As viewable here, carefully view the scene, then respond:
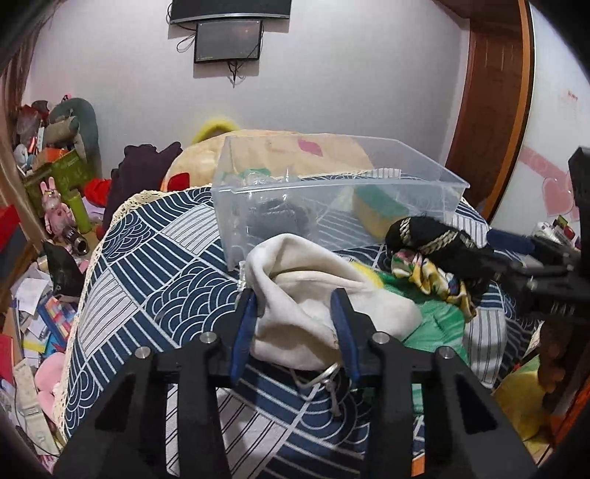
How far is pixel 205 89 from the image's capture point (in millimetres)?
1105

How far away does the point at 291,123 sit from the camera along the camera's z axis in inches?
55.60

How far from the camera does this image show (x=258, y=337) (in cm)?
11.1

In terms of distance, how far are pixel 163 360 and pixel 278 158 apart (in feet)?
0.900

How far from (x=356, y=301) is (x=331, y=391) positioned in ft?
0.193

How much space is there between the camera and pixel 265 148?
0.277 m

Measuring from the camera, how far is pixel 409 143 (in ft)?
5.682

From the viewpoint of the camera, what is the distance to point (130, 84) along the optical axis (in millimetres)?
885

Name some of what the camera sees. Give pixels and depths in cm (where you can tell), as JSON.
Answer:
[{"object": "clear bin", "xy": [332, 199]}, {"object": "cream cloth", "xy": [306, 295], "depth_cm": 12.2}, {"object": "green-and-yellow sponge", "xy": [380, 208], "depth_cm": 18.3}]

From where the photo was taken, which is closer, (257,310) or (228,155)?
(257,310)

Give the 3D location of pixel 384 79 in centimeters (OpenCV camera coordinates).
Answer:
(67.7, -120.7, 130.4)

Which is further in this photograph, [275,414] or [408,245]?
[408,245]

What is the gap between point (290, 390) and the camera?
0.114 metres

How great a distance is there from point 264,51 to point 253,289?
59.44 inches

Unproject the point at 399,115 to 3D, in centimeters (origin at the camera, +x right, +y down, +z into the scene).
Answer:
(85.9, -101.8, 153.4)

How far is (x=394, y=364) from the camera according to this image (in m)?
0.060

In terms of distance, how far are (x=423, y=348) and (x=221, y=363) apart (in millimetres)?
101

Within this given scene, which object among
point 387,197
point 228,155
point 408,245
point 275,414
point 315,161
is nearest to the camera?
point 275,414
